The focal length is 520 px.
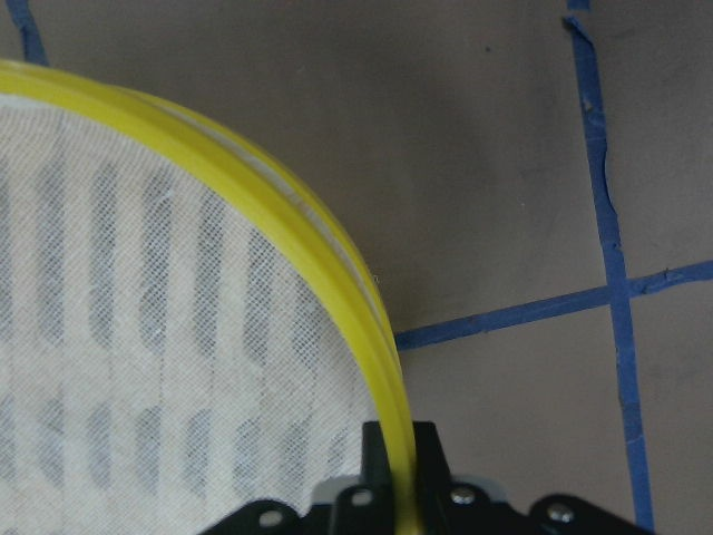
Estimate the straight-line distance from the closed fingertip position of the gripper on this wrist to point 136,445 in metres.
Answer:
0.085

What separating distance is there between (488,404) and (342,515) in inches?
7.13

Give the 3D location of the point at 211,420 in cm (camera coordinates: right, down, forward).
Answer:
(-4.7, 4.9, 16.5)

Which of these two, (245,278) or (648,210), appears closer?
(245,278)

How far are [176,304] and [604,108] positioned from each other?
0.686 feet

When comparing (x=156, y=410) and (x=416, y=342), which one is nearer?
(x=156, y=410)

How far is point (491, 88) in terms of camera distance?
0.787ft

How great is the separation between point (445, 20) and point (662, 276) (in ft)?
0.540

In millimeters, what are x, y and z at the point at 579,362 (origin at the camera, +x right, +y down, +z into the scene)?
(115, 50, 269)

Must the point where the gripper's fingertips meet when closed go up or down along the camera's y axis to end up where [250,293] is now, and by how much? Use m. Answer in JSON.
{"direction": "up", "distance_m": 0.050}

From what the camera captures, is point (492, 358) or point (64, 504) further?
point (492, 358)

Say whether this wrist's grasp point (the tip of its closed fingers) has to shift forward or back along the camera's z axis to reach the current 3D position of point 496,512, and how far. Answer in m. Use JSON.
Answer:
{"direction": "back", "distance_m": 0.051}

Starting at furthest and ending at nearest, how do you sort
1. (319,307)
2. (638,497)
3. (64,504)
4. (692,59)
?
1. (638,497)
2. (692,59)
3. (64,504)
4. (319,307)

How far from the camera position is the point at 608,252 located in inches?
10.12

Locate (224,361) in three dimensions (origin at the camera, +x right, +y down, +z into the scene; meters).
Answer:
(-0.042, 0.029, 0.160)

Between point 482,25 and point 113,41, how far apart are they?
167 mm

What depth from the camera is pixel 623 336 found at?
0.267 meters

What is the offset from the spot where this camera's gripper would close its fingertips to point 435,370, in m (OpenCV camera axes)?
(0.028, -0.004, 0.109)

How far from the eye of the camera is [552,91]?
24.1 centimetres

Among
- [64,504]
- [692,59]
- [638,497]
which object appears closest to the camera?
[64,504]

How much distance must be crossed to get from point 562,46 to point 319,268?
0.187m

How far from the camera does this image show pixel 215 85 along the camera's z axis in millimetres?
237

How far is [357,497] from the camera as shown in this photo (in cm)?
11.3

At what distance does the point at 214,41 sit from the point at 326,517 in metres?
0.205

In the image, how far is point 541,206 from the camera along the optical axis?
252 mm

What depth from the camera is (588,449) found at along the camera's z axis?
0.919 feet

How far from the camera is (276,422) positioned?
16.3 cm
